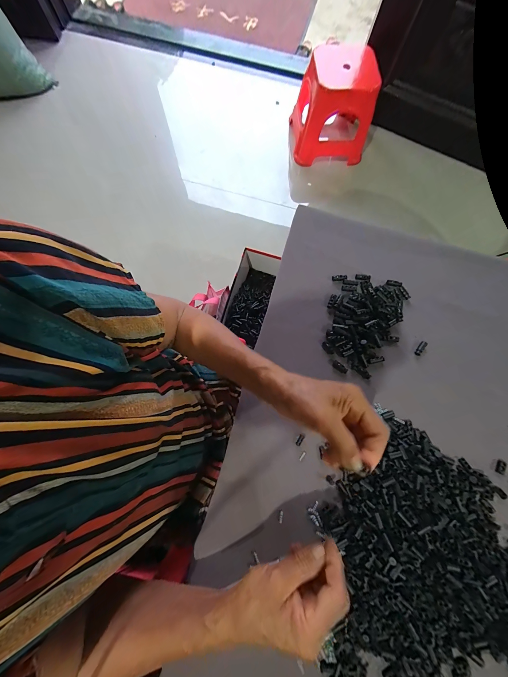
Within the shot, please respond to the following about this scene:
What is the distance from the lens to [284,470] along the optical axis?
0.341m

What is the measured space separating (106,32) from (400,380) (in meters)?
2.438

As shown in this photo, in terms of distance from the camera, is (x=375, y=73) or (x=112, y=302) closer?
(x=112, y=302)

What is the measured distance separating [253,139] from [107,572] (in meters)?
1.982

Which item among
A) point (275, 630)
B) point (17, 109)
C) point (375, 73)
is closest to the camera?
point (275, 630)

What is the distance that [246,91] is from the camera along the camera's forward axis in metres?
1.335

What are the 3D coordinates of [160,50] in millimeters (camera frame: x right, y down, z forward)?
(-546, -1684, 1379)

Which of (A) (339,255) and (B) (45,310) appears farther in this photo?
(A) (339,255)

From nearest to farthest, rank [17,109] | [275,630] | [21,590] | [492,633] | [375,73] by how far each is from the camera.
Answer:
1. [21,590]
2. [275,630]
3. [492,633]
4. [375,73]
5. [17,109]

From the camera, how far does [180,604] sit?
0.255 metres

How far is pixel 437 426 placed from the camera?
1.182 ft

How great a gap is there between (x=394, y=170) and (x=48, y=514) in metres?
1.558

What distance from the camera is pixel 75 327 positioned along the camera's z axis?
174mm

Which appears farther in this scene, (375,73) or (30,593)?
(375,73)

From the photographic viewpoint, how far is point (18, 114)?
131.8 centimetres

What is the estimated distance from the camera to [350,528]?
31.9 centimetres

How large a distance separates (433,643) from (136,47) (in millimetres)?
2518

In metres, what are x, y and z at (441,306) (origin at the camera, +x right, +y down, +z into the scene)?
(0.319, -0.054, 0.401)

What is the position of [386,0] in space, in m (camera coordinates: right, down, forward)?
(0.506, -1.288, 0.898)

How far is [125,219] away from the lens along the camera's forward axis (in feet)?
5.803

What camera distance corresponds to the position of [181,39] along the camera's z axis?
1.345m

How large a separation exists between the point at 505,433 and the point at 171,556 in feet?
1.983

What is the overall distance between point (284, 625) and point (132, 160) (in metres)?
2.025
